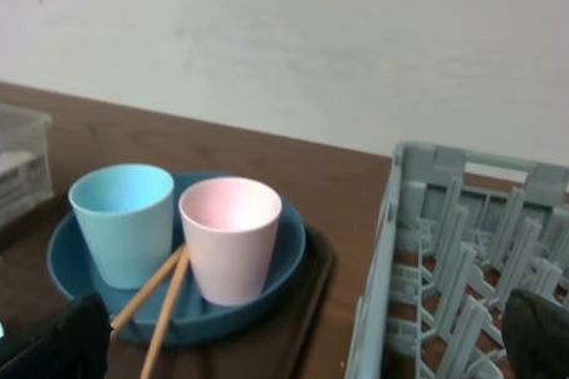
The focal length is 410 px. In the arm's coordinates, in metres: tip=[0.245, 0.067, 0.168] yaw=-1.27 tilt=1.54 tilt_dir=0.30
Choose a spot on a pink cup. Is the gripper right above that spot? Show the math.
Pink cup: at (229, 205)
Going straight down, the gripper lands: below the image
Offset right in the image ≈ -0.051 m
Offset up in the image ≈ 0.219 m
Image right, in the arm's axes = (cos(yaw), sin(yaw)) = (cos(-1.27), sin(-1.27)) = (0.296, -0.955)
Image up, in the arm's axes = (-sin(yaw), cos(yaw)) = (0.955, 0.296)
Move = offset right · image right + offset up · image up = -0.051 · (0.296, -0.955) + 0.219 · (0.955, 0.296) = (0.194, 0.114) m
Target = tip + move = (0.245, 0.067) + (0.194, 0.114) = (0.439, 0.181) m
Distance to move = √(0.194² + 0.114²) = 0.225 m
Lined up (within 0.02 m)? 0.225 ≥ 0.02, so no
